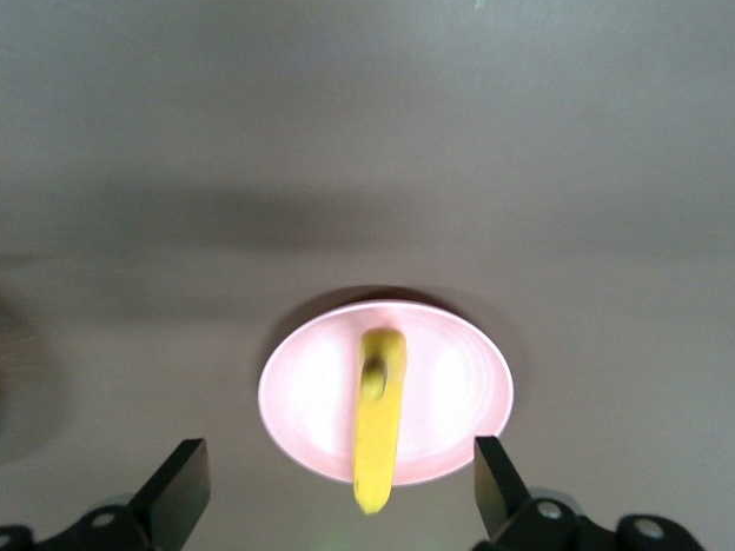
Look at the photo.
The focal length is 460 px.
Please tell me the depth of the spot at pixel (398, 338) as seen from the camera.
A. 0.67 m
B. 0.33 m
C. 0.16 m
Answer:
B.
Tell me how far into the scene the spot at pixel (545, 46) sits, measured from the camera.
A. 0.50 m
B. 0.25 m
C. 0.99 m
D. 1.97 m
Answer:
B.
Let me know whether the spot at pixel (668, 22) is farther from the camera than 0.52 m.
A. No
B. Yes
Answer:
A.
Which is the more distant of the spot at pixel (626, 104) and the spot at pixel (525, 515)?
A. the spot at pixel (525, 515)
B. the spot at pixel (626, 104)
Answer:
B.
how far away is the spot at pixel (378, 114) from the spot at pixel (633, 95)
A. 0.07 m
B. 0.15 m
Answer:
B.
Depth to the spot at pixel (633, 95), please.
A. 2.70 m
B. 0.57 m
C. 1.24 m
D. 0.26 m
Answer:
D.
